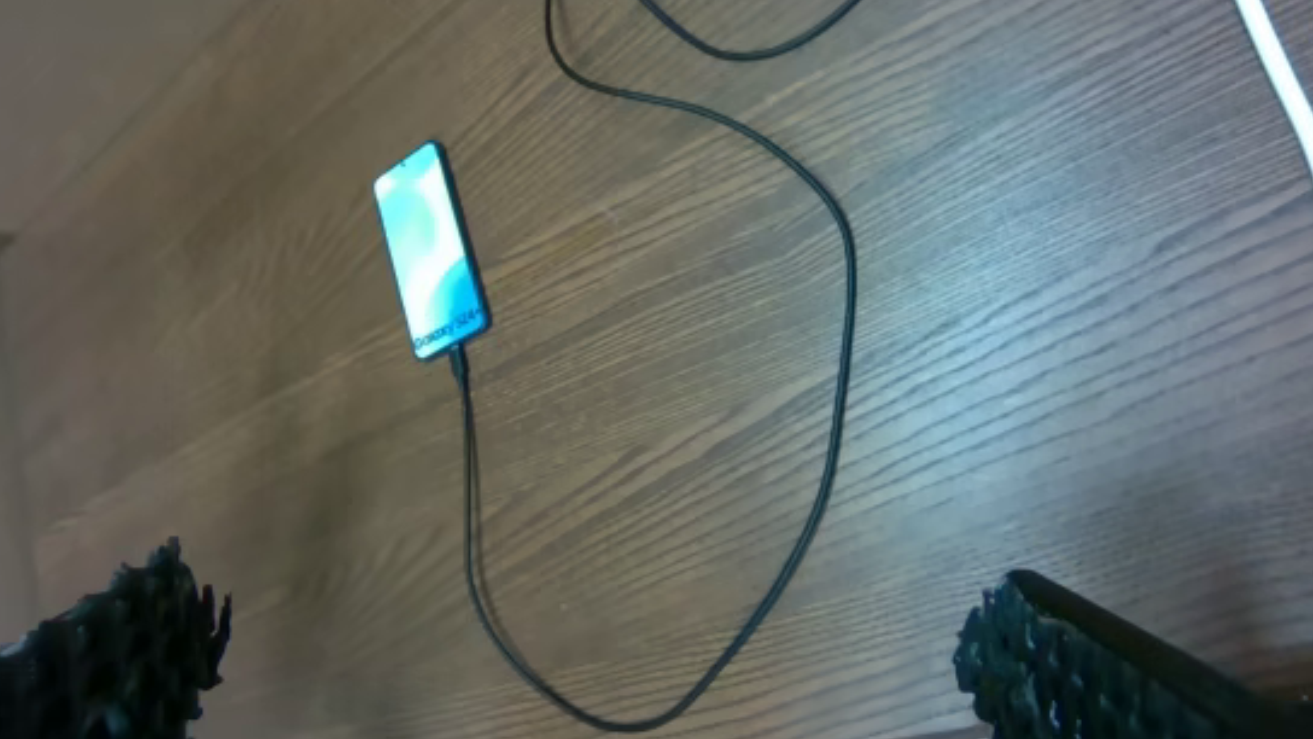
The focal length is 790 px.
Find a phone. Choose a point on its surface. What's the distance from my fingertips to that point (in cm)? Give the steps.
Where the fingertips would meet: at (609, 607), depth ≈ 9.5 cm
Phone: at (433, 264), depth ≈ 59.6 cm
Forward = object depth - fingertip depth = 59.6 - 9.5 = 50.1 cm
Right of the fingertips ≈ -13.5 cm
Down from the fingertips ≈ -7.7 cm
Distance = √(forward² + right² + down²) = √(50.1² + (-13.5)² + (-7.7)²) = 52.5 cm
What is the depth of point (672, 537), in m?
0.485
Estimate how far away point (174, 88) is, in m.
0.825
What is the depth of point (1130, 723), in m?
0.071
